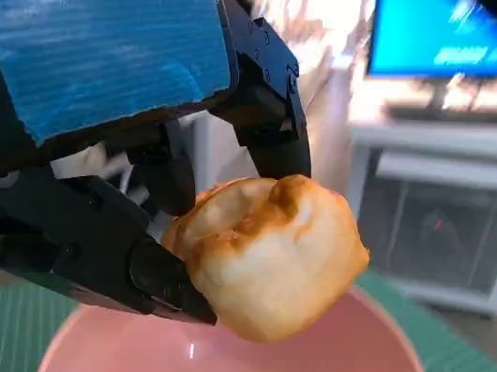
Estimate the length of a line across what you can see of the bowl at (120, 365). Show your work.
Actual span ≈ 19.7 cm
Opposite edges: (46, 354), (414, 354)
Span in pixels = 414 - 46 = 368 px
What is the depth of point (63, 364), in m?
0.188
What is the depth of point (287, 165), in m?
0.154
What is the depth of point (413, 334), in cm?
34.8
